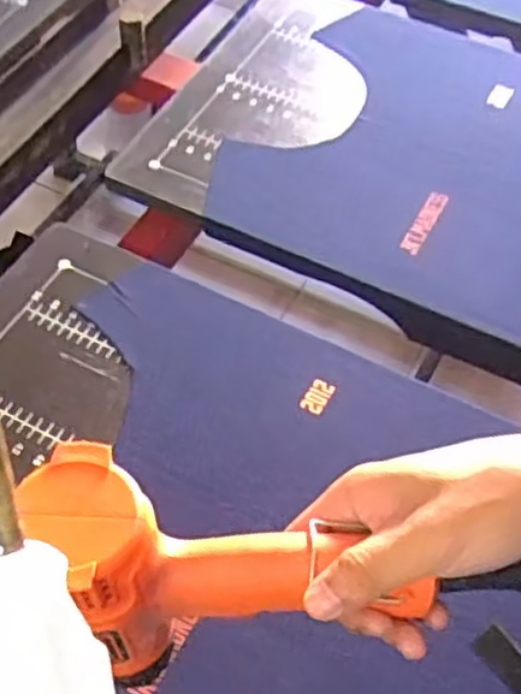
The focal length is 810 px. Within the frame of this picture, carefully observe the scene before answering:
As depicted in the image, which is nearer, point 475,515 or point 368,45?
point 475,515

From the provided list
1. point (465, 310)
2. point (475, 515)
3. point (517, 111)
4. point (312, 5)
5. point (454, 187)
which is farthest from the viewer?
point (312, 5)

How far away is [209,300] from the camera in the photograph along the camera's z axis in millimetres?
736

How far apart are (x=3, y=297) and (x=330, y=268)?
0.986 feet

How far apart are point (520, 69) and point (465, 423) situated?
0.521 metres

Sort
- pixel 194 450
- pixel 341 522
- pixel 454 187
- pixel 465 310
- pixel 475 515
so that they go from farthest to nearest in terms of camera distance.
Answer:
1. pixel 454 187
2. pixel 465 310
3. pixel 194 450
4. pixel 341 522
5. pixel 475 515

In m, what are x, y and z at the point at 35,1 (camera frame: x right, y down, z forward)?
(-0.275, -0.408, 1.022)

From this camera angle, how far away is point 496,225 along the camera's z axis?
0.841m

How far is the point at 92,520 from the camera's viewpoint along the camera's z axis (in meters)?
0.325

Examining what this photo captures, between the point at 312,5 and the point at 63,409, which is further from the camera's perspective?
the point at 312,5

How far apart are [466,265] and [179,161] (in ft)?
0.998

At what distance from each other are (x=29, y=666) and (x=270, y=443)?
43.1 cm

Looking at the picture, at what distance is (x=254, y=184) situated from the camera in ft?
2.777

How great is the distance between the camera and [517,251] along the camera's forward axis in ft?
2.699

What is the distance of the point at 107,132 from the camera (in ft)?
7.190

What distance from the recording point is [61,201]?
2.095m

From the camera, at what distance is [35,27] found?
1.006 metres

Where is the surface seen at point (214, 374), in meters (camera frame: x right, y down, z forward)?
(-0.040, 0.026, 0.688)

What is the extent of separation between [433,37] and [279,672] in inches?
31.17

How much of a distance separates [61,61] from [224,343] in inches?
16.64

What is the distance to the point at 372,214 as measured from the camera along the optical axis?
0.830 meters

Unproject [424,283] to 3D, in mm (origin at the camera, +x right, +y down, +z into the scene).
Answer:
(146, -53, 778)

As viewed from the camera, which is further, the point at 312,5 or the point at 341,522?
the point at 312,5
